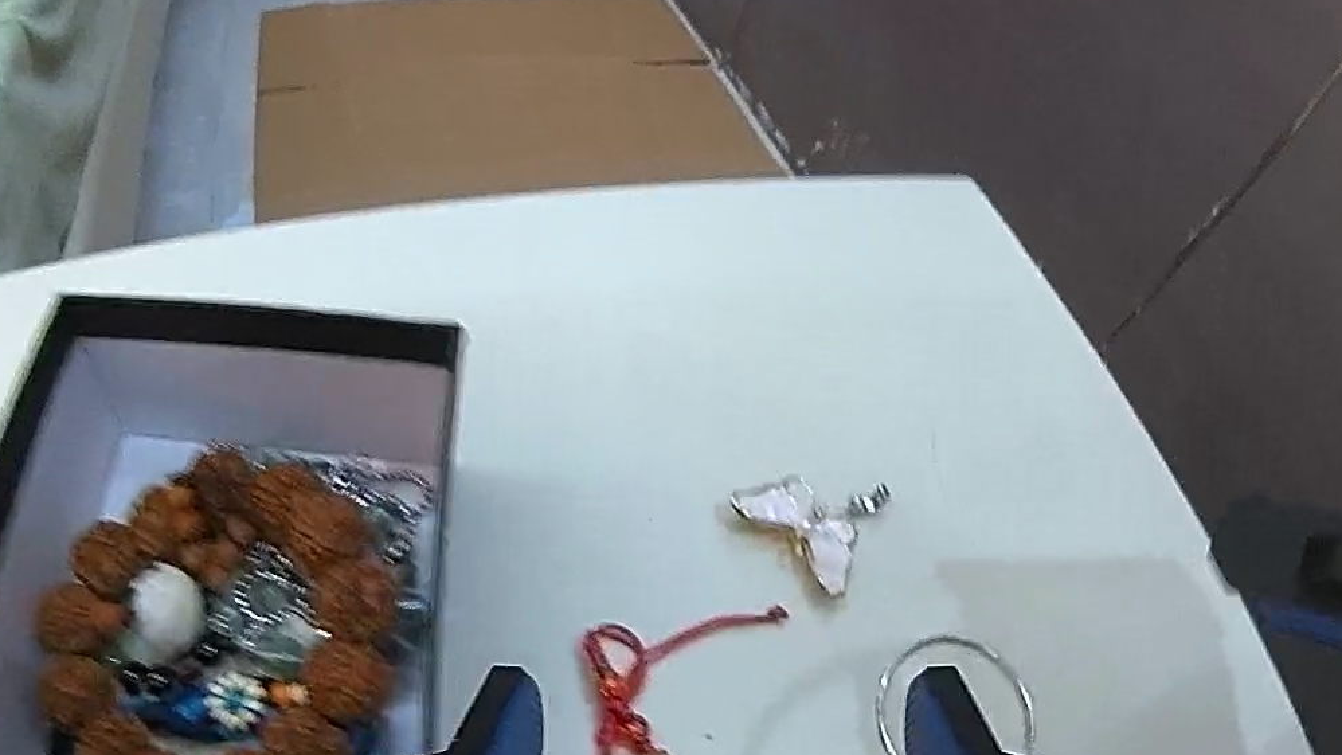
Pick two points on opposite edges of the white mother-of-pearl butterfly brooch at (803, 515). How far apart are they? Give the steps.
Physical size ≈ 3.6 cm
Edge pixels: (749, 489), (856, 540)
Size in the image = sqrt((856 - 749)^2 + (540 - 489)^2) = 119 px
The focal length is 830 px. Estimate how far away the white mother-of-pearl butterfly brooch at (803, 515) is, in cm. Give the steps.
Depth = focal length * physical size / size in the image = 830 * 3.6 / 119 = 25.1 cm
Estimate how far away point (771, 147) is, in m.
1.09
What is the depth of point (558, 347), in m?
0.25
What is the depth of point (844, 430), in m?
0.27
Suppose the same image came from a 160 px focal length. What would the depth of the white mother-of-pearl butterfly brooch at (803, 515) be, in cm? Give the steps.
Depth = focal length * physical size / size in the image = 160 * 3.6 / 119 = 4.8 cm
